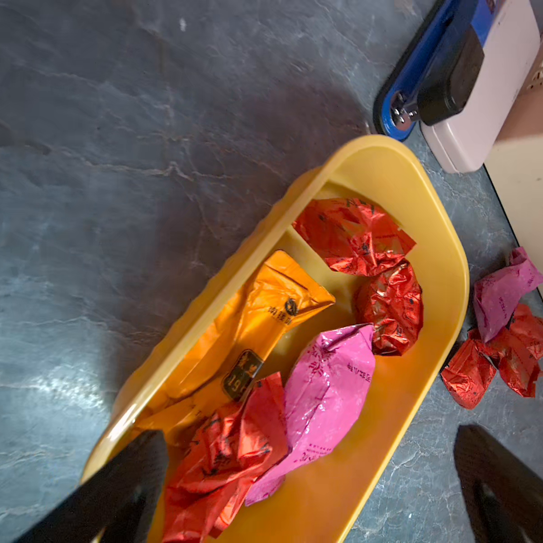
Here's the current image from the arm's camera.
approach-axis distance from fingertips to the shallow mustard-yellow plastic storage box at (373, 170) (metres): 0.15
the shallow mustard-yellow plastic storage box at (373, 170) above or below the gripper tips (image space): above
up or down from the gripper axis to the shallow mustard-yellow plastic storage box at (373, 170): up
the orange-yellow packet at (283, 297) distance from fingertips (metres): 0.09
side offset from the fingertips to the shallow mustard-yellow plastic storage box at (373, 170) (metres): right by 0.04
